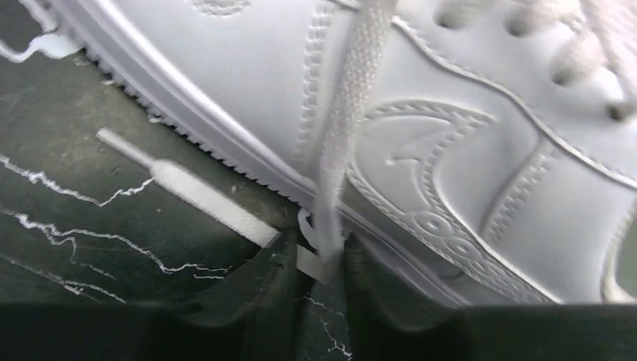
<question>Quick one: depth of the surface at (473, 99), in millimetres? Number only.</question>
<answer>85</answer>
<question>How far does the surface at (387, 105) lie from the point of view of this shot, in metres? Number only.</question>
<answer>0.092</answer>
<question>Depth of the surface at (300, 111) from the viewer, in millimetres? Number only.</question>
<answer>100</answer>
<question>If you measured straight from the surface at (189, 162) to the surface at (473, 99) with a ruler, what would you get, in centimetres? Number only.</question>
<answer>9.5</answer>
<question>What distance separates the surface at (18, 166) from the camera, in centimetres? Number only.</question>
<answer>11.3</answer>
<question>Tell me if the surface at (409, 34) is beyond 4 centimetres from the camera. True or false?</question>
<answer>True</answer>
